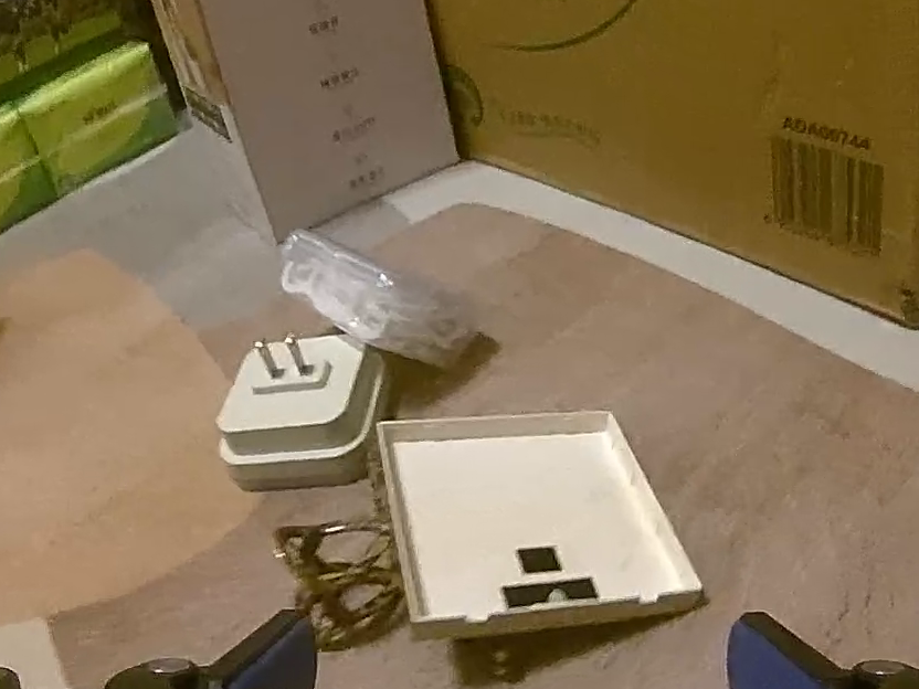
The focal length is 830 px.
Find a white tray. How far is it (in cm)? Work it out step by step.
Pixel: (527, 522)
Opposite edges: (394, 533), (659, 504)
Size in the image = sqrt((659 - 394)**2 + (533 - 504)**2) = 267 px
Physical size ~ 8.6 cm
Distance = focal length * physical size / size in the image = 830 * 8.6 / 267 = 26.7 cm
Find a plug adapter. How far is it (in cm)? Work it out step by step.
Pixel: (300, 413)
Opposite edges: (218, 418), (383, 405)
Size in the image = sqrt((383 - 218)**2 + (418 - 405)**2) = 166 px
Physical size ~ 6.5 cm
Distance = focal length * physical size / size in the image = 830 * 6.5 / 166 = 32.5 cm
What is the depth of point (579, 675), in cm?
23.1
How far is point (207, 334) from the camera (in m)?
0.405
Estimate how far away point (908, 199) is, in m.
0.281
